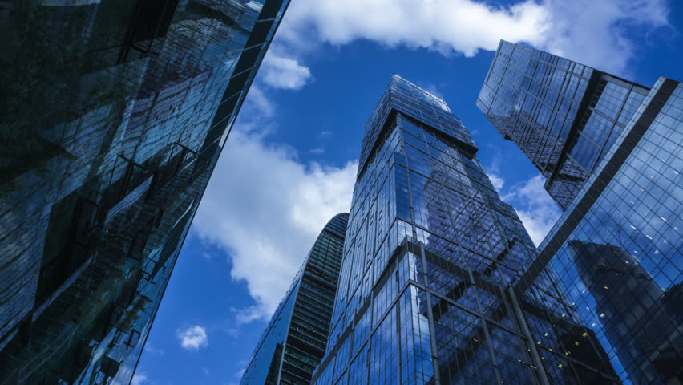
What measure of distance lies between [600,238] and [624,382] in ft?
55.5

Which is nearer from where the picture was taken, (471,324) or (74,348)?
(74,348)

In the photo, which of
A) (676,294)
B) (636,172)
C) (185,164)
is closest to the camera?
(185,164)

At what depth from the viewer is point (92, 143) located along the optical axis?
869 centimetres

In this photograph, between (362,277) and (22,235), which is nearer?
(22,235)

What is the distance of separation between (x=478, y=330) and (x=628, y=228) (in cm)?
2211

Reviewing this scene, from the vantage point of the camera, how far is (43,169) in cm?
691

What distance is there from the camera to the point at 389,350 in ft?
149

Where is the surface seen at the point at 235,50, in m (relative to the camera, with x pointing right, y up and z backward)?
(-4.98, 6.64, -17.17)

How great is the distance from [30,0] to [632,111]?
9858 cm

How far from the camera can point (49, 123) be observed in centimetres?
656

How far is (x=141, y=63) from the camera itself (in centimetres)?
975

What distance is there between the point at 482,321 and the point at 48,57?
180ft

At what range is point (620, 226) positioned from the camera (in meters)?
45.6

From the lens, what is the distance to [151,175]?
55.9 feet

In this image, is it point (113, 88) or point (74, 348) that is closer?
point (113, 88)

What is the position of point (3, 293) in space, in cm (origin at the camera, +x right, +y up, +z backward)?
(-736, -219, -798)

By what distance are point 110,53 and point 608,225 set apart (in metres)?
56.3

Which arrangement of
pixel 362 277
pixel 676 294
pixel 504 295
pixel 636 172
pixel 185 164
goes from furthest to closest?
pixel 362 277 → pixel 504 295 → pixel 636 172 → pixel 676 294 → pixel 185 164

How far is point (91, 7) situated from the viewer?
6.74 m

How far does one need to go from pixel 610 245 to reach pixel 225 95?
4895 cm

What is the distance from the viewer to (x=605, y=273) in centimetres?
4500

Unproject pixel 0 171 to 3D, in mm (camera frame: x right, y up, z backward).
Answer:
(-5350, 333, -5742)
